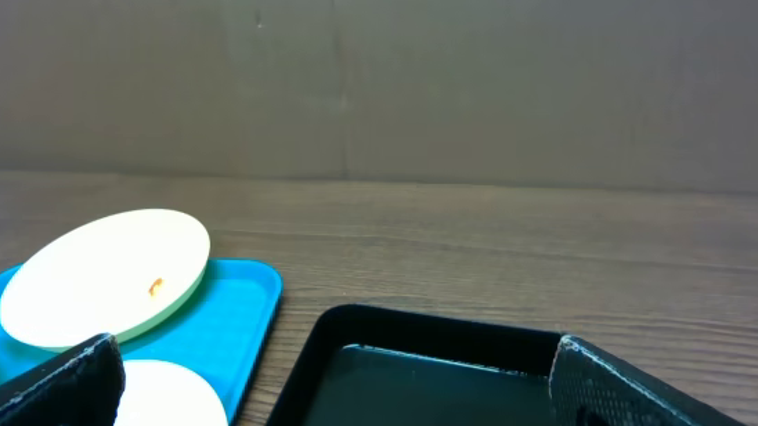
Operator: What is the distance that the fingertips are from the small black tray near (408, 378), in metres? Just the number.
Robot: 0.246
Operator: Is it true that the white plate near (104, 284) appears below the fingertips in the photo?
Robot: no
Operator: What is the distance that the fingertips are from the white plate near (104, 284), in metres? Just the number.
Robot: 0.409
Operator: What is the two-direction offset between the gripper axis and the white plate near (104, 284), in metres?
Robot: left: 0.226; down: 0.188
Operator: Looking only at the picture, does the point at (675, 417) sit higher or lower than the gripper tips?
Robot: lower
